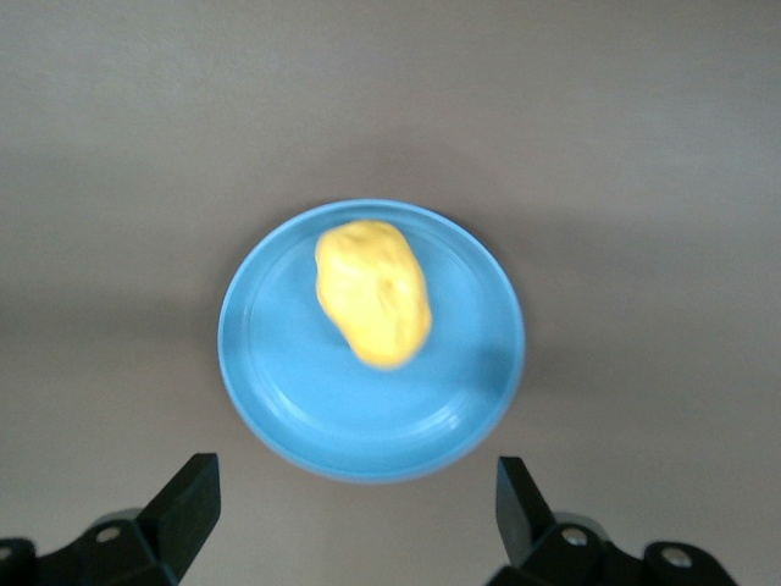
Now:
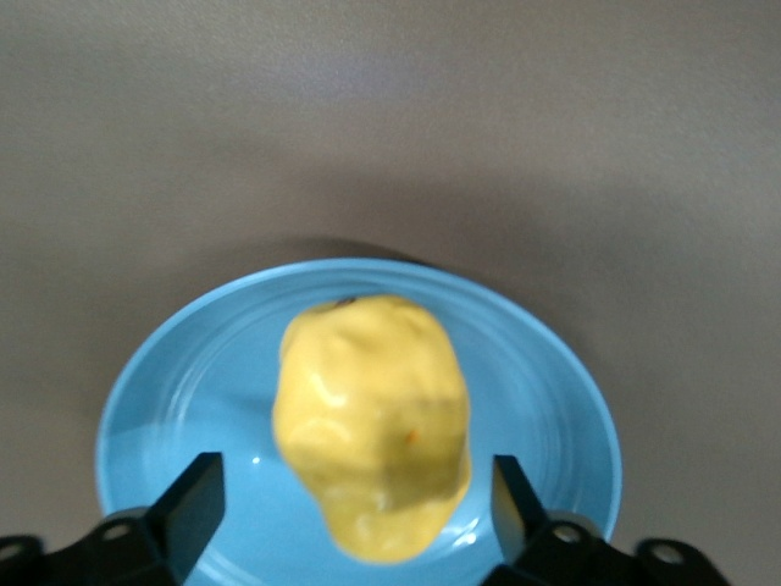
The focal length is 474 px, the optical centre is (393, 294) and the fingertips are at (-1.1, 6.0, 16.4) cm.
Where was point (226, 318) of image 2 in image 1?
[280, 250]
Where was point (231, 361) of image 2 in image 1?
[285, 278]
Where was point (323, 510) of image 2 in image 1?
[350, 339]
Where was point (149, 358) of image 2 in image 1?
[242, 278]
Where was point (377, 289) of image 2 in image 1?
[362, 219]
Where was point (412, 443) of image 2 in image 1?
[391, 288]
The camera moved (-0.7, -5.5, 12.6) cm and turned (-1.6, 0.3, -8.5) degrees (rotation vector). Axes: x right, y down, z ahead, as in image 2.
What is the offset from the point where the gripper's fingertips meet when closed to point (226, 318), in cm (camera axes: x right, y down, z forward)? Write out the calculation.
In image 1: (280, 250)
Lens distortion: small
With the camera's turn undone = (280, 250) rotated by (1.6, -0.3, 8.5) degrees = (286, 220)
Disparity in y = 220 - 318 = -98 px
Pixels from centre = 220 - 294 = -74 px
Depth = (focal length × move down - pixels from centre × move ahead) / disparity = (474 × (-5.5) - (-74) × 12.6) / (-98) = (-2607 - (-932.4)) / (-98) = -1674.6 / (-98) = 17.1 cm
Right of the camera = (x - centre x) × depth / focal length = (226 - 393) × 17.1 / 474 = -6.0 cm
Down from the camera = (y - centre y) × depth / focal length = (318 - 294) × 17.1 / 474 = 0.9 cm
Offset = (right, down, depth) - fingertips = (-6.0, 0.9, 17.1) - (-1.1, 6.0, 16.4) = (-4.9, -5.1, 0.7) cm
Between the fingers? no
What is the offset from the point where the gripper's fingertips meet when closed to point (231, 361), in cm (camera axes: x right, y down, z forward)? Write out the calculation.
In image 1: (285, 278)
Lens distortion: small
With the camera's turn undone = (285, 278) rotated by (1.6, -0.3, 8.5) degrees = (287, 249)
Disparity in y = 249 - 361 = -112 px
Pixels from centre = 249 - 294 = -45 px
Depth = (focal length × move down - pixels from centre × move ahead) / disparity = (474 × (-5.5) - (-45) × 12.6) / (-112) = (-2607 - (-567)) / (-112) = -2040 / (-112) = 18.2 cm
Right of the camera = (x - centre x) × depth / focal length = (231 - 393) × 18.2 / 474 = -6.2 cm
Down from the camera = (y - centre y) × depth / focal length = (361 - 294) × 18.2 / 474 = 2.6 cm
Offset = (right, down, depth) - fingertips = (-6.2, 2.6, 18.2) - (-1.1, 6.0, 16.4) = (-5.1, -3.4, 1.8) cm
Between the fingers? no
